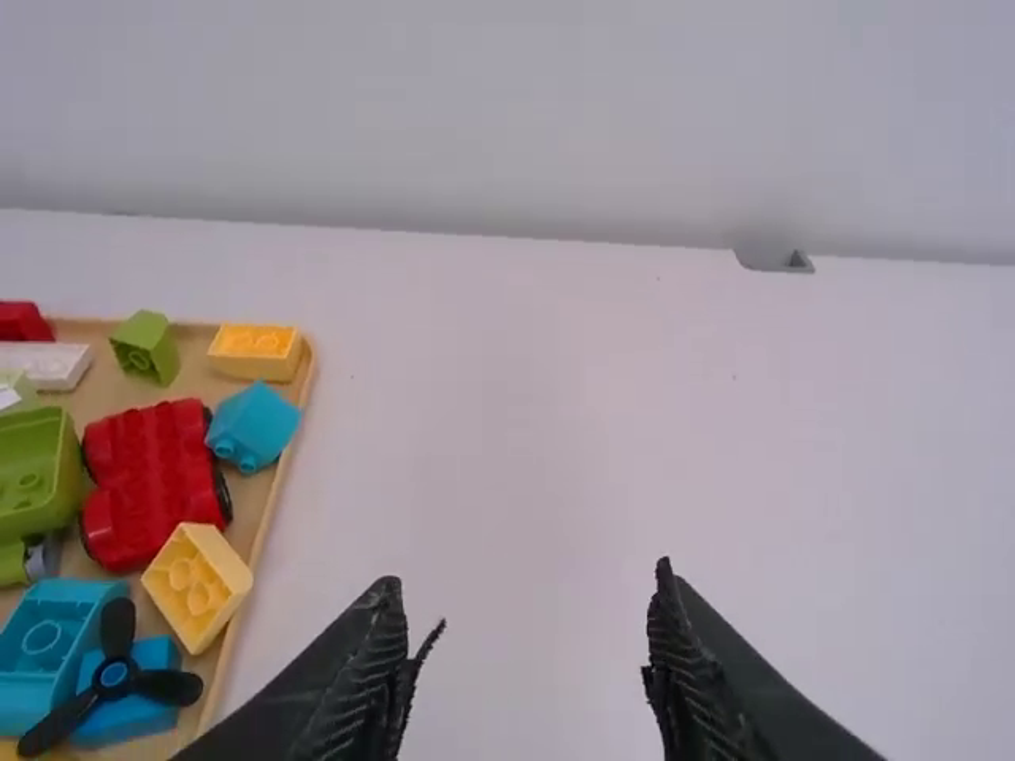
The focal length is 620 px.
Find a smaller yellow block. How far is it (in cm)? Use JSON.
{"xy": [195, 579], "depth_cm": 26.6}
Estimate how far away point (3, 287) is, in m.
0.442
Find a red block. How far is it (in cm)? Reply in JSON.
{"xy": [22, 324], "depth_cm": 37.4}
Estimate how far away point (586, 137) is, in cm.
50.9
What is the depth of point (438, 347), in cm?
43.1
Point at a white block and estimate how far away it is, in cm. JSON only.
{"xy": [54, 365], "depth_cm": 36.7}
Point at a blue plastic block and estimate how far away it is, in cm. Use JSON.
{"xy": [256, 420], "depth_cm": 32.7}
